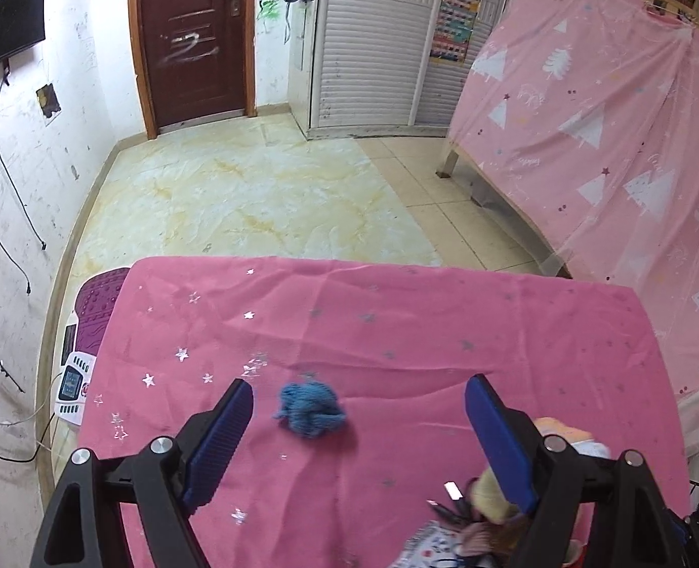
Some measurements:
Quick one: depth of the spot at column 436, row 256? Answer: 53.6 inches
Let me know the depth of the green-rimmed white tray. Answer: I don't see the green-rimmed white tray anywhere in the frame.
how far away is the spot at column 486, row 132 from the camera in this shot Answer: 52.9 inches
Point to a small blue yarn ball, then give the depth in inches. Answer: column 313, row 411, 6.2 inches
